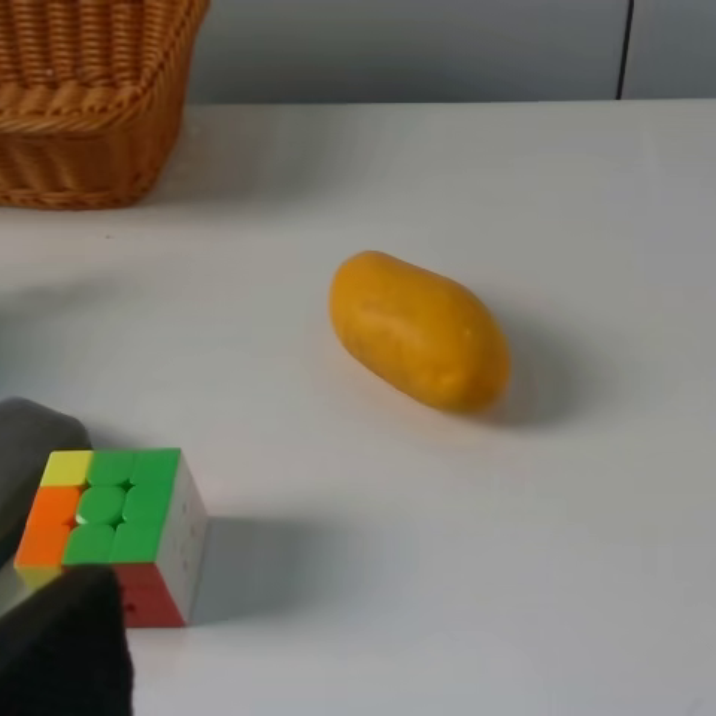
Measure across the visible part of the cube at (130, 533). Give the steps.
Physical size ≈ 7.3 cm
Opposite edges: (30, 514), (201, 547)
Size in the image = √((201 - 30)² + (547 - 514)²) = 174 px
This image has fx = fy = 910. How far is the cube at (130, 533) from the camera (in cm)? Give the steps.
Depth = focal length · physical size / size in the image = 910 · 7.3 / 174 = 38.2 cm
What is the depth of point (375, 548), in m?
0.419
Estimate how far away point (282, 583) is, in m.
0.408
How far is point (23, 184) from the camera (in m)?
0.552
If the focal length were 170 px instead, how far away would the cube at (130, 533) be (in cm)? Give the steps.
Depth = focal length · physical size / size in the image = 170 · 7.3 / 174 = 7.1 cm
